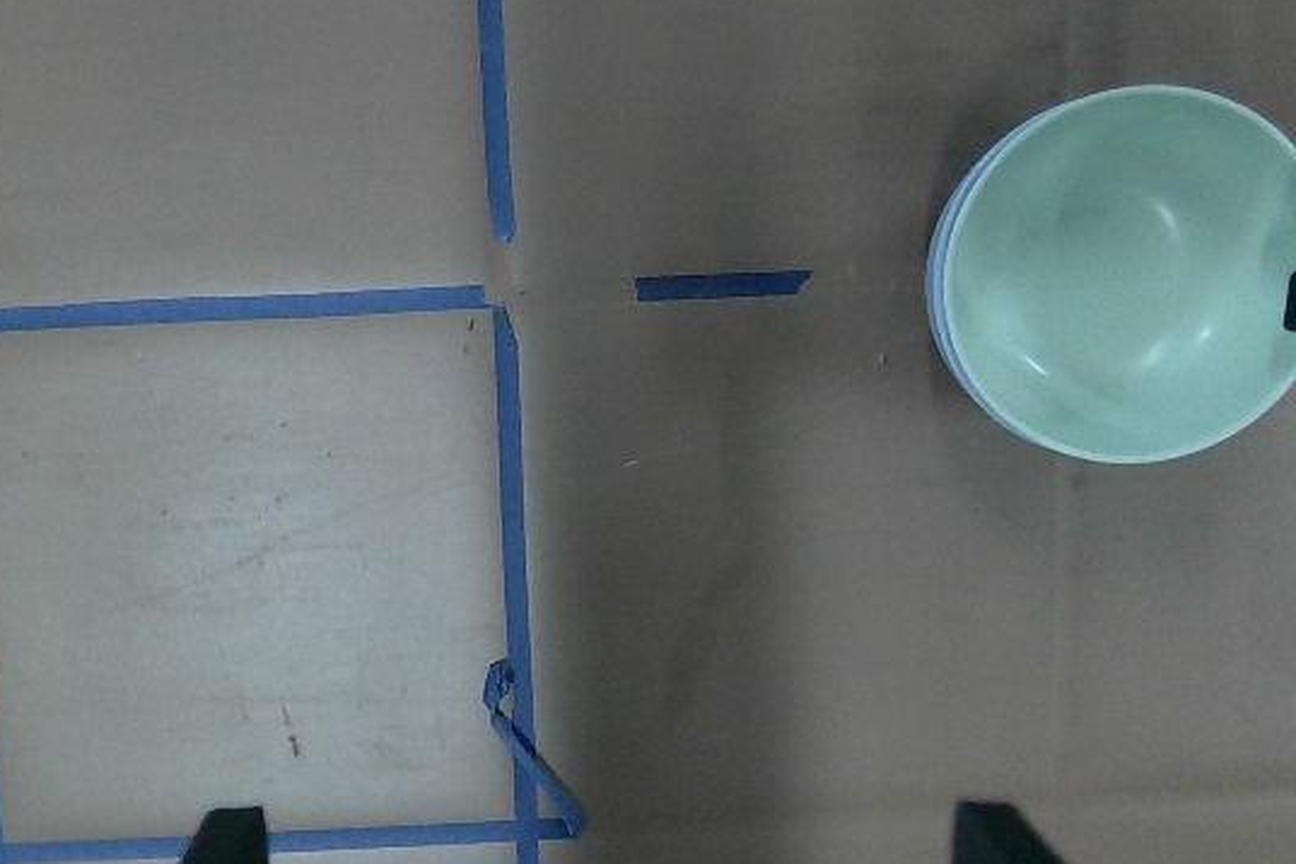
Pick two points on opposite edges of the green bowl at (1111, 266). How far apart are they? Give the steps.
True size ≈ 13.7 cm
Edges: (1111, 92), (1111, 462)
Size in pixels = 462 - 92 = 370 px
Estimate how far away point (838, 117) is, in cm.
46.4
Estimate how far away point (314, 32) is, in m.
0.46
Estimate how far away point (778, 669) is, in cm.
49.4
